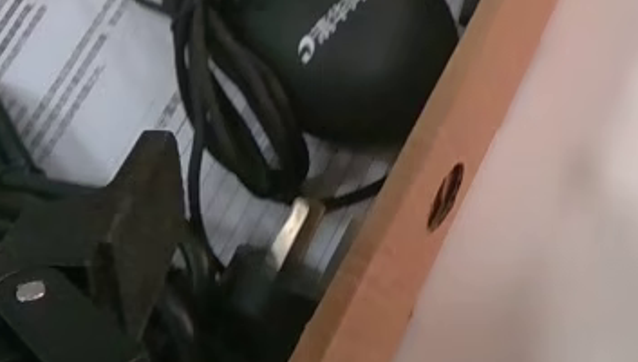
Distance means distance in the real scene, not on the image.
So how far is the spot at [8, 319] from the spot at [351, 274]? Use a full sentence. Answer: The actual distance between the spot at [8, 319] and the spot at [351, 274] is close to 0.081 m.
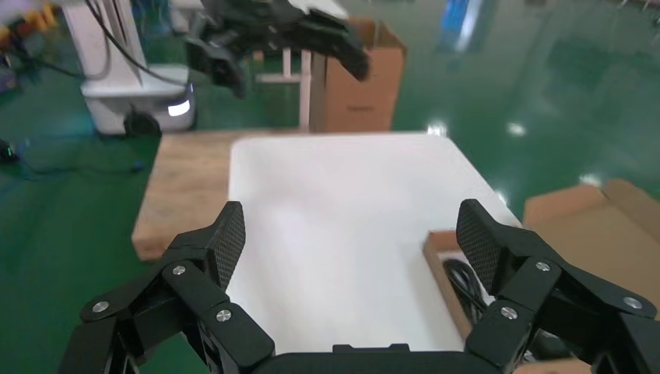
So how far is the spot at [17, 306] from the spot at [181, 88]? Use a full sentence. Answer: The actual distance between the spot at [17, 306] and the spot at [181, 88] is close to 1.356 m.
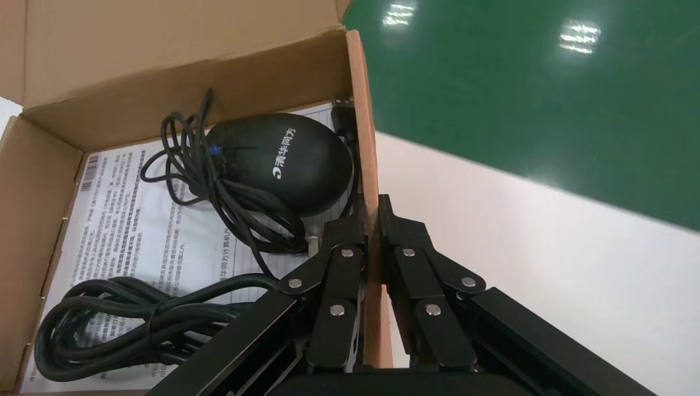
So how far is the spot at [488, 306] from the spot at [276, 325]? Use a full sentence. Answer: The actual distance between the spot at [488, 306] and the spot at [276, 325] is close to 0.053 m.
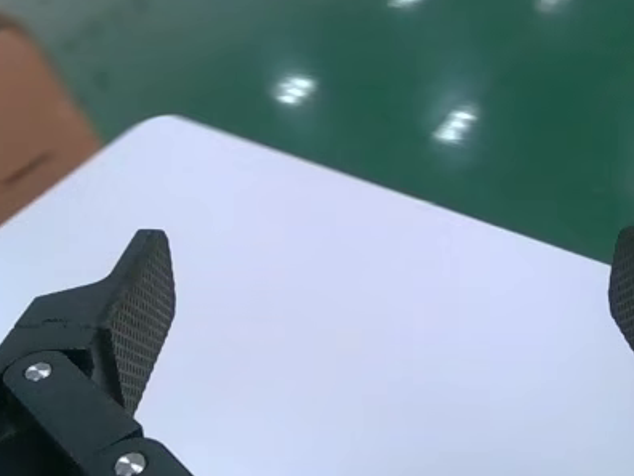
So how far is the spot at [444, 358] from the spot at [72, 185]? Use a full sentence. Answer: The actual distance between the spot at [444, 358] and the spot at [72, 185] is close to 0.586 m.
